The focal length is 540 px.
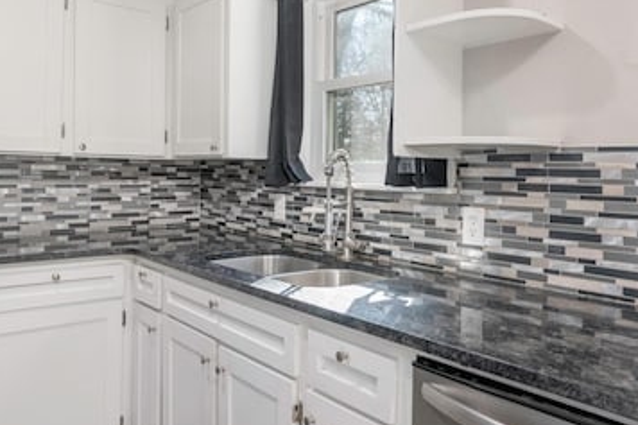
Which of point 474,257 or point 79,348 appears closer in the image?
point 474,257

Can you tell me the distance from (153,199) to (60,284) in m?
0.86

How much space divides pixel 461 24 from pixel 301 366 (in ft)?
3.42

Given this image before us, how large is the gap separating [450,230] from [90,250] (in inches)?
58.3

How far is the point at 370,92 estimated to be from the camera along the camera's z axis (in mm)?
2289

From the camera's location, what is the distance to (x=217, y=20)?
8.06 ft

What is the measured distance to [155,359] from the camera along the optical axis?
224 cm

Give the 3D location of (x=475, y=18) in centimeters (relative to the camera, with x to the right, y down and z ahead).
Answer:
(43, -53, 140)

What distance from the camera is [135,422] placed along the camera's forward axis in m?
2.44

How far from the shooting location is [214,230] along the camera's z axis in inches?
120

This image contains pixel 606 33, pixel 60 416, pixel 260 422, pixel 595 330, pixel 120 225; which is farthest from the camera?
pixel 120 225

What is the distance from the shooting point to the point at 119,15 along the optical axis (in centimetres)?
263

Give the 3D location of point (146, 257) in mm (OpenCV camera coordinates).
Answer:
(-684, 173, 2245)

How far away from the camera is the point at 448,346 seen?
3.47 ft

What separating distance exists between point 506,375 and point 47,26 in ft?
7.94

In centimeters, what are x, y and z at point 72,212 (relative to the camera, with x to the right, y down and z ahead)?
(-122, -1, 281)

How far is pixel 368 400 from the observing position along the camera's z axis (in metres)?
1.27

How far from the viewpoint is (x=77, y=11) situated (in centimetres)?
252

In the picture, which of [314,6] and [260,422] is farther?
[314,6]

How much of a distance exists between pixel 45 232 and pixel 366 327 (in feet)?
6.83

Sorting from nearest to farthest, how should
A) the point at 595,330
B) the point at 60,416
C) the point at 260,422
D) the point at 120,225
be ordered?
the point at 595,330 → the point at 260,422 → the point at 60,416 → the point at 120,225

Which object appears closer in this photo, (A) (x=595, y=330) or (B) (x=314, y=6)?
(A) (x=595, y=330)

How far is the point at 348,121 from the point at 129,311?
1.25 meters
